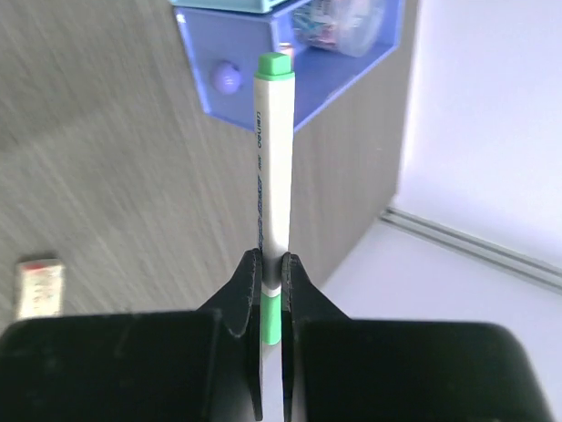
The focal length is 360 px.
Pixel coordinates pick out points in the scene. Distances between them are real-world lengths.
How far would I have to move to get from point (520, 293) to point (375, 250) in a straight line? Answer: They're about 0.246 meters apart.
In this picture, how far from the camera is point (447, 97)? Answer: About 0.542 meters from the camera.
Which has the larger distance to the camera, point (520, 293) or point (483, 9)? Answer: Point (520, 293) is farther.
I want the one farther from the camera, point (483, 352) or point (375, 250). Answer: Probably point (375, 250).
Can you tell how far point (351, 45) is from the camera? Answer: Somewhere near 0.278 meters.
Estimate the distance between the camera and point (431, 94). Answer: 0.555 meters.
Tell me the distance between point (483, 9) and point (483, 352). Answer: Roughly 0.552 meters in a straight line.
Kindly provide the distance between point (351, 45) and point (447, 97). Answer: Roughly 0.335 meters.
